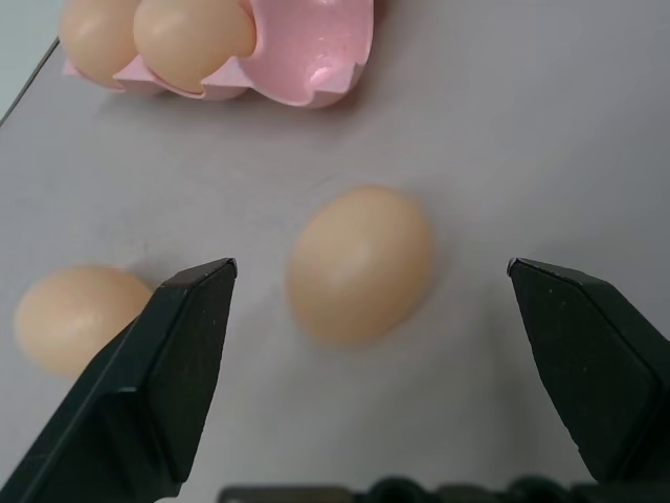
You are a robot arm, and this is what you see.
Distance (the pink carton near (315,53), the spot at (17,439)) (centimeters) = 19
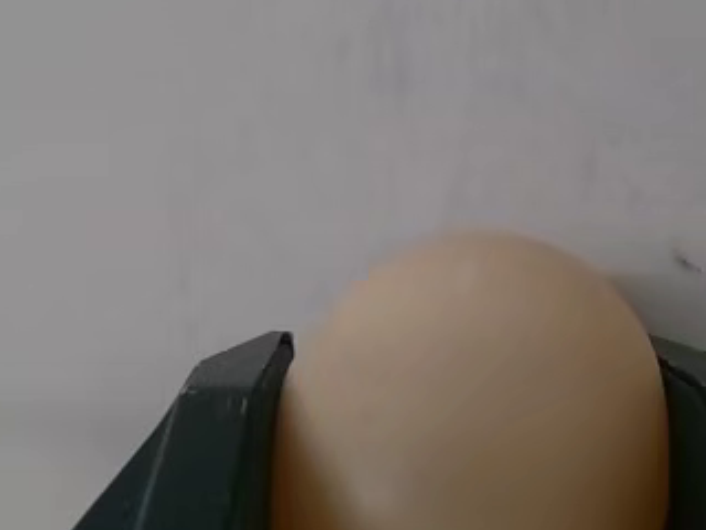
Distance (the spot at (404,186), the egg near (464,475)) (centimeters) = 6
